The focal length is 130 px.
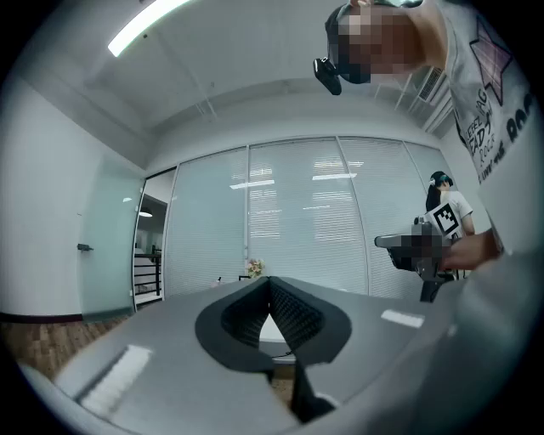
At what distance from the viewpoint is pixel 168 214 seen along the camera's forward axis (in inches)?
56.52

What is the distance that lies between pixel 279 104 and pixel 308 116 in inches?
22.89

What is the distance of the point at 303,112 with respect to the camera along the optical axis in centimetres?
155.0

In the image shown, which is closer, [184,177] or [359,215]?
[359,215]

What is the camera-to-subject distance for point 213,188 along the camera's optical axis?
142.9cm

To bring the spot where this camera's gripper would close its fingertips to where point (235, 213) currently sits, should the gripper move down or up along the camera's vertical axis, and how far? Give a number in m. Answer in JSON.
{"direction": "up", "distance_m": 0.081}

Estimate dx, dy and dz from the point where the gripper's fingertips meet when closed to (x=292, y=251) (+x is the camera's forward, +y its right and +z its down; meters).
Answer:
(1.014, 0.186, 0.260)

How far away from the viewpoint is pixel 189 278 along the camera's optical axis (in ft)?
3.89

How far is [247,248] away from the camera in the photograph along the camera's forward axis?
117.1 cm

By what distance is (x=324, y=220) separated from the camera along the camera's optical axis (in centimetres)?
115.3

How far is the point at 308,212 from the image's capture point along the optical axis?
119.6 centimetres

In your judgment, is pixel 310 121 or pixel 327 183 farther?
pixel 310 121

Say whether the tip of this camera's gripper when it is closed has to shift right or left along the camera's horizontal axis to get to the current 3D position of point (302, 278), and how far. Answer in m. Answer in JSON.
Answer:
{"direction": "right", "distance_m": 0.263}

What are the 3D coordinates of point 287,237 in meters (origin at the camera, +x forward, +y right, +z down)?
(1.163, 0.151, 0.195)

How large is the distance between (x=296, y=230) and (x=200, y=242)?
3.341 ft

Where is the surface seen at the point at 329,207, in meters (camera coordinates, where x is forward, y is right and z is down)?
(1.175, 0.561, -0.083)

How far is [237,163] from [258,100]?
4.657 feet

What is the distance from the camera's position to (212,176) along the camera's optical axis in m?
1.48

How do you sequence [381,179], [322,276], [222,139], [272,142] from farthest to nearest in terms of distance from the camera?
1. [222,139]
2. [272,142]
3. [381,179]
4. [322,276]

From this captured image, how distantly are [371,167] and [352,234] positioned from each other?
83.3 cm

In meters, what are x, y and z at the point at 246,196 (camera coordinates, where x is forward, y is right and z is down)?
(1.326, -0.265, -0.207)

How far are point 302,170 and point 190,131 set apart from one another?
2129 mm

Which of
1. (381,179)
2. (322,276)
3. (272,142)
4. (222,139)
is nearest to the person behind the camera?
(322,276)

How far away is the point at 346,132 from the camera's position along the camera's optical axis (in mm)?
1366

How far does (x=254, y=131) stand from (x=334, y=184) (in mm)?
1263

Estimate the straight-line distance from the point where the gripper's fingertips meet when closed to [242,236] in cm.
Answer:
115.7
